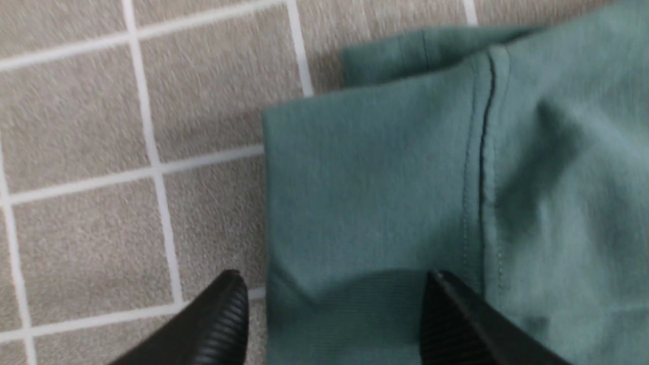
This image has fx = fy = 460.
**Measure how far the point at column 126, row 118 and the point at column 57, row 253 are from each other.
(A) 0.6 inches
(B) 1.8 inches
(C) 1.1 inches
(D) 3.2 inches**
(B)

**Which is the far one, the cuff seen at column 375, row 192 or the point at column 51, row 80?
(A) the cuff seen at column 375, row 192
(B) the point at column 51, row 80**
(B)

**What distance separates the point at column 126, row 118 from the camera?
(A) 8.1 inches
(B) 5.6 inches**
(B)

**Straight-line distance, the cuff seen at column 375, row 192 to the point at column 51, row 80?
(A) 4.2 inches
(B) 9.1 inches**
(A)

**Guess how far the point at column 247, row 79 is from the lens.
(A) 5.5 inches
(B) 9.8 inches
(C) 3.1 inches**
(A)

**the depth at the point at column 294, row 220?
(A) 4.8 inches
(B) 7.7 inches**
(A)

